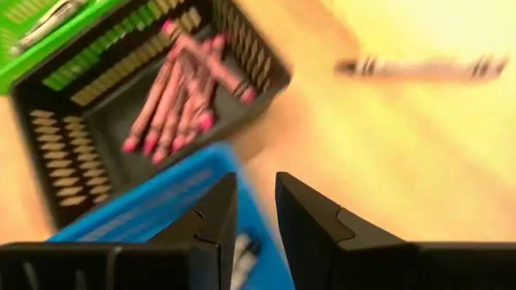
If an object sitting exactly at the photo's centre swapped places with the pink crayon near 172,88, which way would that object move, right or left? Return JSON. Answer: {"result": "left"}
To drag the black tray near 76,117 toward the centre of the photo, which way should it be pulled, right or left? Return JSON. Answer: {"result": "right"}
To remove the part of the green tray near 1,0 from the shot by discarding one half, left or right, which half goes? Return JSON. Answer: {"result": "left"}
